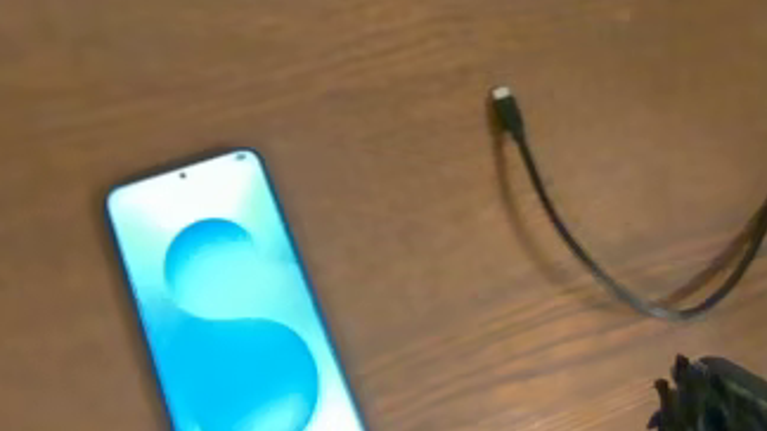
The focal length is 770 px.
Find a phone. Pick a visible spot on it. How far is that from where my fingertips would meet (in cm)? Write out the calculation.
Where the fingertips would meet: pixel (319, 392), depth ≈ 9.5 cm
Phone: pixel (266, 422), depth ≈ 31.9 cm
Ahead = object depth - fingertip depth = 31.9 - 9.5 = 22.4 cm
Right of the fingertips ≈ -2.5 cm
Down from the fingertips ≈ 9.2 cm
Straight-line distance = sqrt(ahead^2 + right^2 + down^2) = sqrt(22.4^2 + (-2.5)^2 + 9.2^2) = 24.3 cm
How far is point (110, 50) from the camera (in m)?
0.386
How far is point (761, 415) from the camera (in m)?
0.081
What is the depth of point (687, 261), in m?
0.391
